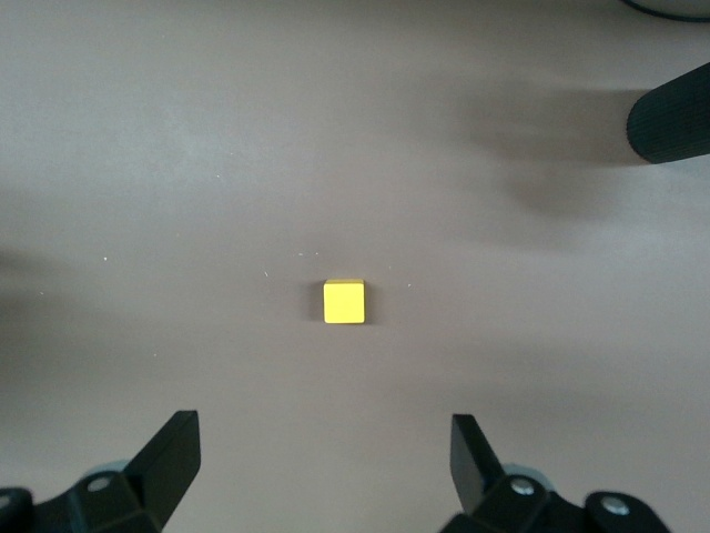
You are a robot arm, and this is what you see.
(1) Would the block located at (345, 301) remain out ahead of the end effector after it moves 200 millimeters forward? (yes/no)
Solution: Yes.
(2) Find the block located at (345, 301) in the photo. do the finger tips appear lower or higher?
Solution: Lower.
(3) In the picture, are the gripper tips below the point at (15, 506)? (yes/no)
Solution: No.
